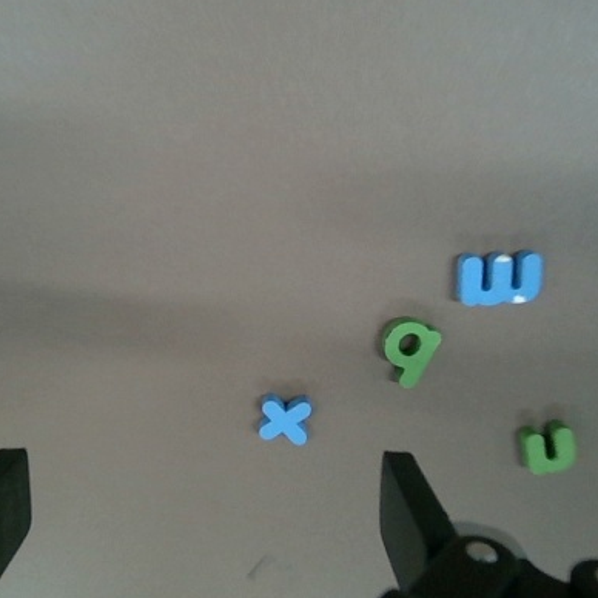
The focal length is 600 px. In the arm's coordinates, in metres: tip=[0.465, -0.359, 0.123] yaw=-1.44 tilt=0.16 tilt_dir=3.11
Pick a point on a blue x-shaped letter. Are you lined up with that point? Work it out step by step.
Blue x-shaped letter: pixel (284, 418)
Spot straight below the gripper: (227, 321)
Gap right in the image ≈ 0.027 m
Gap up in the image ≈ -0.050 m
Image right, in the arm's axes = (cos(yaw), sin(yaw)) = (cos(-1.44), sin(-1.44)) = (0.130, -0.991)
Image up, in the arm's axes = (-sin(yaw), cos(yaw)) = (0.991, 0.130)
Move = gap right * image right + gap up * image up = 0.027 * (0.130, -0.991) + (-0.050) * (0.991, 0.130) = (-0.046, -0.033) m
Target = tip + move = (0.465, -0.359) + (-0.046, -0.033) = (0.419, -0.392) m
Distance to move = sqrt((-0.046)^2 + (-0.033)^2) = 0.057 m
Lined up (within 0.02 m)? 0.057 >= 0.02, so no
